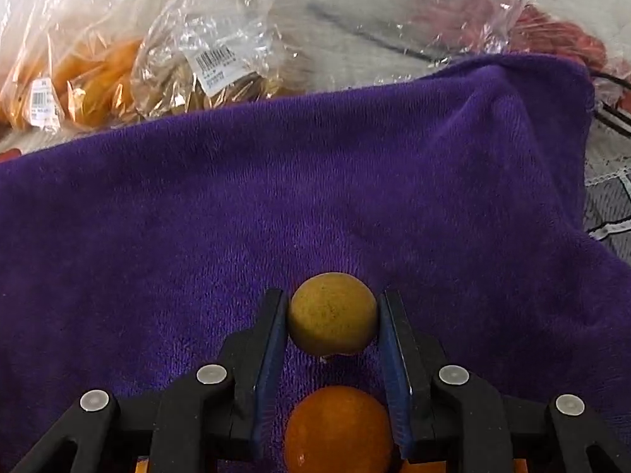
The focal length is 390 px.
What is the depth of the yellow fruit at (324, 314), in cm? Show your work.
Physical span ≈ 2.5 cm
Opposite edges: (288, 314), (377, 314)
Span in the image = 377 - 288 = 89 px
Depth = focal length * physical span / span in the image = 390 * 2.5 / 89 = 11.0 cm
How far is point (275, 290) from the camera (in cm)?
11.4
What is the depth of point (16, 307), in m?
0.146
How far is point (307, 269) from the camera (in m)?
0.146
